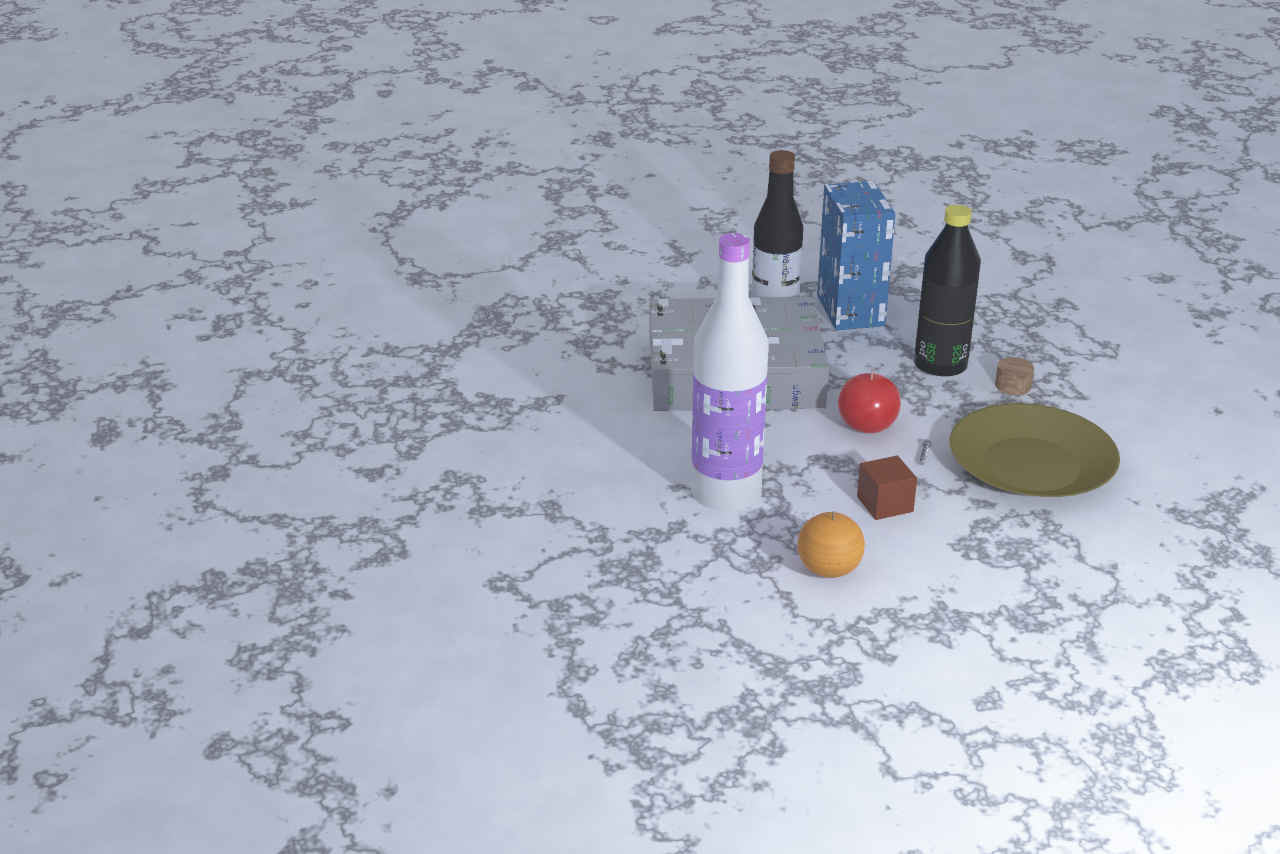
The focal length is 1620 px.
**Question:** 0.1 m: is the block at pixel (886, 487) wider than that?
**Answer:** No.

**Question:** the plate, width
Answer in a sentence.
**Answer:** Side to side, the width of the plate is about 0.18 m.

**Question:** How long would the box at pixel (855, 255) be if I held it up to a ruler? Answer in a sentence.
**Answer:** The length of the box at pixel (855, 255) is about 0.18 m.

